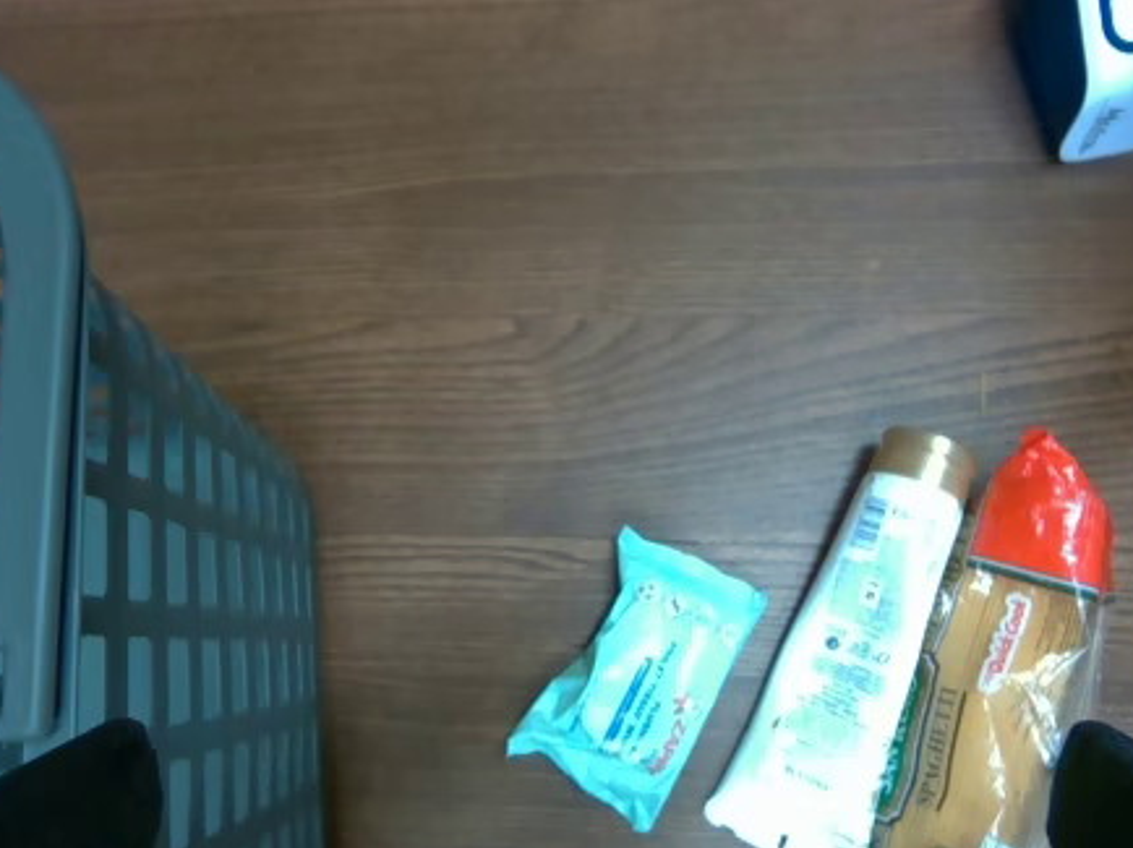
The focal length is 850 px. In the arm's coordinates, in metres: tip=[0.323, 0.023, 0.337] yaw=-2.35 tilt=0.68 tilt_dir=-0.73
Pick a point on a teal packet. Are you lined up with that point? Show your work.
Teal packet: pixel (614, 718)
Where the gripper would land if lowered vertically: (617, 689)
Error right in the picture ≈ -0.001 m
Error up in the picture ≈ -0.013 m
Picture right, in the arm's axes = (cos(yaw), sin(yaw)) = (cos(-2.35), sin(-2.35)) = (-0.703, -0.711)
Picture up, in the arm's axes = (-sin(yaw), cos(yaw)) = (0.711, -0.703)
Move = error right × picture right + error up × picture up = -0.001 × (-0.703, -0.711) + (-0.013) × (0.711, -0.703) = (-0.009, 0.010) m
Target = tip + move = (0.323, 0.023) + (-0.009, 0.010) = (0.314, 0.033) m
Distance to move = √((-0.009)² + 0.010²) = 0.013 m
Lined up (within 0.02 m)? 0.013 < 0.02, so yes
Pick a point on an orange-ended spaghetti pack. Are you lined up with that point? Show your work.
Orange-ended spaghetti pack: pixel (1008, 664)
Where the gripper would land if lowered vertically: (617, 689)
Error right in the picture ≈ 0.175 m
Error up in the picture ≈ 0.012 m
Picture right, in the arm's axes = (cos(yaw), sin(yaw)) = (cos(-2.35), sin(-2.35)) = (-0.703, -0.711)
Picture up, in the arm's axes = (-sin(yaw), cos(yaw)) = (0.711, -0.703)
Move = error right × picture right + error up × picture up = 0.175 × (-0.703, -0.711) + 0.012 × (0.711, -0.703) = (-0.114, -0.133) m
Target = tip + move = (0.323, 0.023) + (-0.114, -0.133) = (0.209, -0.110) m
Distance to move = √((-0.114)² + (-0.133)²) = 0.175 m
Lined up (within 0.02 m)? 0.175 ≥ 0.02, so no
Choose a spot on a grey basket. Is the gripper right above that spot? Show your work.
Grey basket: pixel (32, 575)
Where the gripper would land if lowered vertically: (617, 689)
Error right in the picture ≈ -0.114 m
Error up in the picture ≈ 0.028 m
Picture right, in the arm's axes = (cos(yaw), sin(yaw)) = (cos(-2.35), sin(-2.35)) = (-0.703, -0.711)
Picture up, in the arm's axes = (-sin(yaw), cos(yaw)) = (0.711, -0.703)
Move = error right × picture right + error up × picture up = -0.114 × (-0.703, -0.711) + 0.028 × (0.711, -0.703) = (0.100, 0.061) m
Target = tip + move = (0.323, 0.023) + (0.100, 0.061) = (0.423, 0.084) m
Distance to move = √(0.100² + 0.061²) = 0.117 m
Lined up (within 0.02 m)? 0.117 ≥ 0.02, so no
